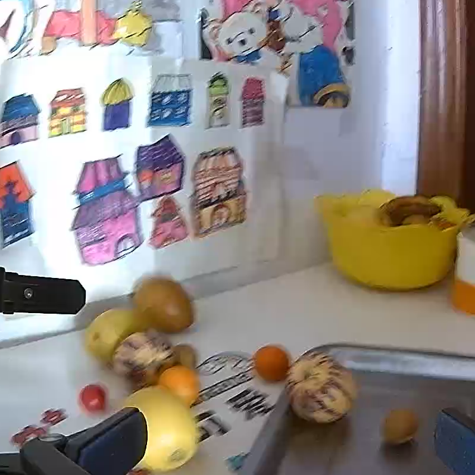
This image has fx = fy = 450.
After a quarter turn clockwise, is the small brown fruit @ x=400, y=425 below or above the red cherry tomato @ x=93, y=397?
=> Below.
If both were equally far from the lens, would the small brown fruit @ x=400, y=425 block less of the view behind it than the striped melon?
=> Yes.
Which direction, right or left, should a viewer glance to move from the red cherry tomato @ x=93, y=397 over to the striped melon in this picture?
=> Right.
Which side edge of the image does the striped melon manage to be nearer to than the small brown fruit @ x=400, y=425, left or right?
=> Left.
